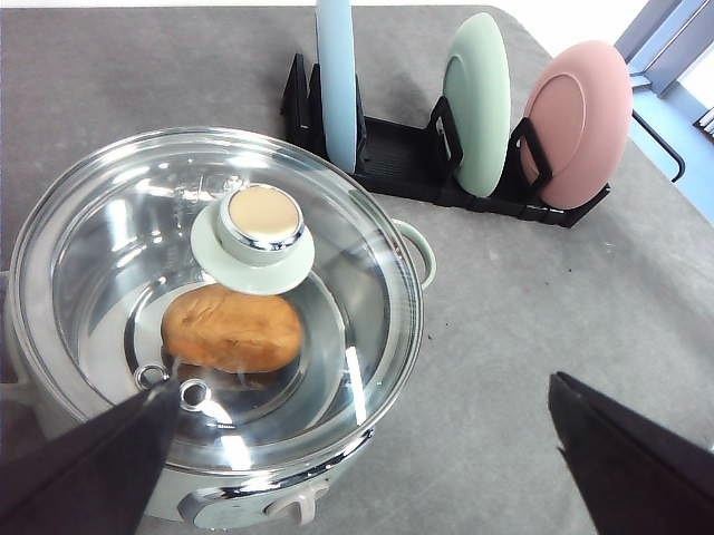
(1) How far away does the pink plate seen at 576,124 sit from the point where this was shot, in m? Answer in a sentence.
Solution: The z-distance from the camera to the pink plate seen at 576,124 is 0.574 metres.
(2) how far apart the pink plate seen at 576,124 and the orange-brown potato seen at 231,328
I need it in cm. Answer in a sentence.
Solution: As the crow flies, the pink plate seen at 576,124 to the orange-brown potato seen at 231,328 is 44.9 centimetres.
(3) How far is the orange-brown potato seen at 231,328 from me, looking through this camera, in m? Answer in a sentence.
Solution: The orange-brown potato seen at 231,328 is at a depth of 0.338 metres.
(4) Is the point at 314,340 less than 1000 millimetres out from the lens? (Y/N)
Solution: Y
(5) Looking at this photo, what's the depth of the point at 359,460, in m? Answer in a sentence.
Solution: The distance from the camera to the point at 359,460 is 0.420 metres.
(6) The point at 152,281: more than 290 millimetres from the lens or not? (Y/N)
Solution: Y
